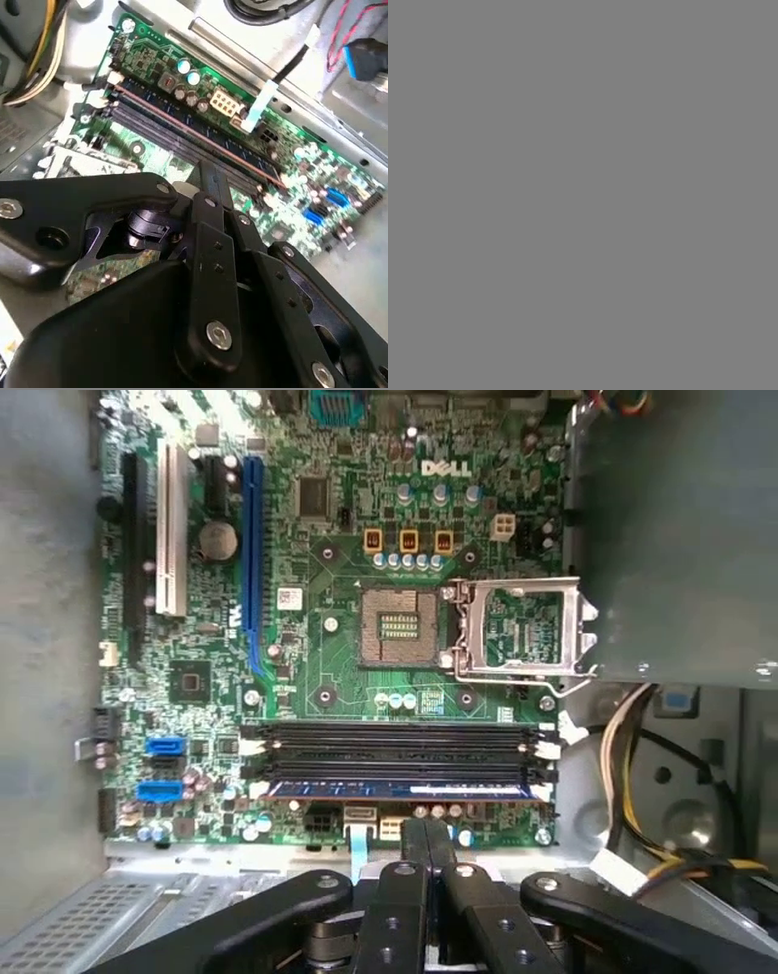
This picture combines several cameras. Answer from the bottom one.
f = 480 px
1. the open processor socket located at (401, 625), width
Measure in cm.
About 4 centimetres
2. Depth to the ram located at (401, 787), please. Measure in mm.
About 244 millimetres
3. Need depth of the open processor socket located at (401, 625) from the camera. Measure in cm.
About 25 centimetres
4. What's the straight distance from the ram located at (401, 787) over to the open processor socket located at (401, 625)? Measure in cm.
About 8 centimetres
